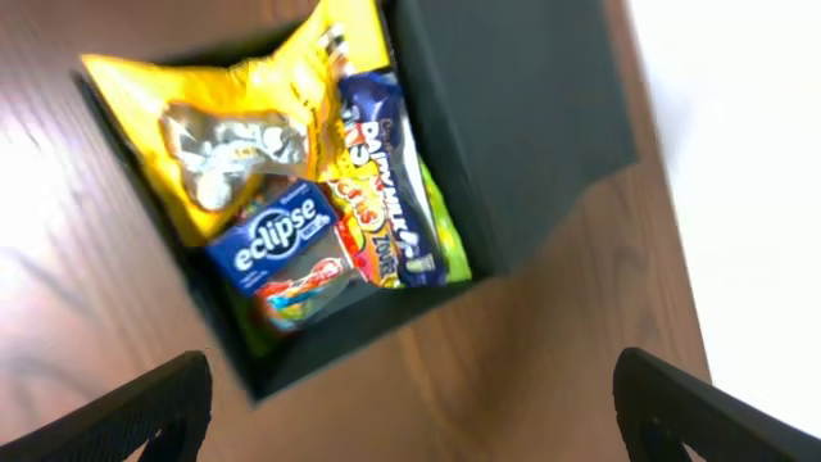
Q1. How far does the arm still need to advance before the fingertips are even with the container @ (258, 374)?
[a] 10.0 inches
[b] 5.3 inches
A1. [b] 5.3 inches

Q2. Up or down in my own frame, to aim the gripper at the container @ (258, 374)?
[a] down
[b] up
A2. [a] down

